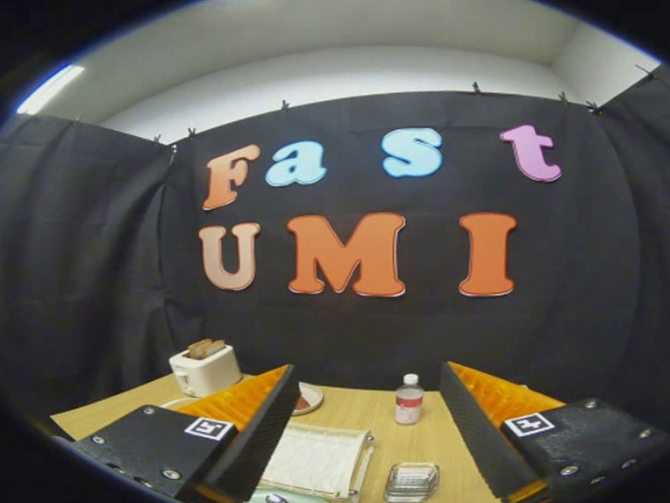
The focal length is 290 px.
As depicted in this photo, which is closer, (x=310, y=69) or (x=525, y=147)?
(x=525, y=147)

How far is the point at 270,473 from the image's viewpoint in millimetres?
395

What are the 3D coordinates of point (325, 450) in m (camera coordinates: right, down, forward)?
(-0.033, 0.491, 0.480)

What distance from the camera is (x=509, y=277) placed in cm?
63.5

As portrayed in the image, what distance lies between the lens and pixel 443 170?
69.2cm

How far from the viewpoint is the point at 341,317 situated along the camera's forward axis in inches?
30.39

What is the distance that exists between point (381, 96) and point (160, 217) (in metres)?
0.976

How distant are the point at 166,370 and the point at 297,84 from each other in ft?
4.543

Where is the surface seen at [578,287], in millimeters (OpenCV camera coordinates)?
(653, 99, 566)

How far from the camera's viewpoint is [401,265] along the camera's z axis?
723 mm

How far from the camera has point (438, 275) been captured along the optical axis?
692 mm

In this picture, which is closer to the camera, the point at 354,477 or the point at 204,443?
the point at 204,443

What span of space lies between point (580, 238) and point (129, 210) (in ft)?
4.955

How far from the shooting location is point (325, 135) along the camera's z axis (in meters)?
0.799

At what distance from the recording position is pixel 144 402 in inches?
24.27

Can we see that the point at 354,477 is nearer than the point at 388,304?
Yes

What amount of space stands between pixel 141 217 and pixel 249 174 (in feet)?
1.720
